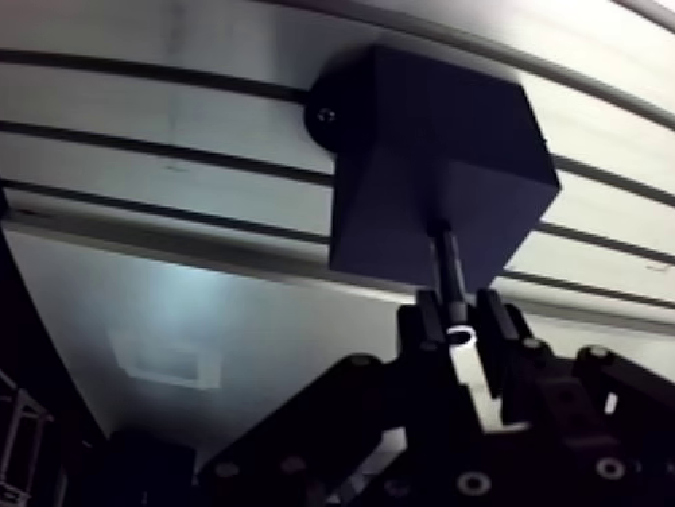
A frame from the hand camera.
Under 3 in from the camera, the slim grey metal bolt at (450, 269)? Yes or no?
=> No
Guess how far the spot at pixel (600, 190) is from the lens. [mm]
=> It's roughly 272 mm from the lens.
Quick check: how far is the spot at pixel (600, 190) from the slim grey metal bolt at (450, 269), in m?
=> That's roughly 0.150 m.
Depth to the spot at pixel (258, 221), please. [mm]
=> Looks like 307 mm.
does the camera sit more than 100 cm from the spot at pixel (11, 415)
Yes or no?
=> Yes
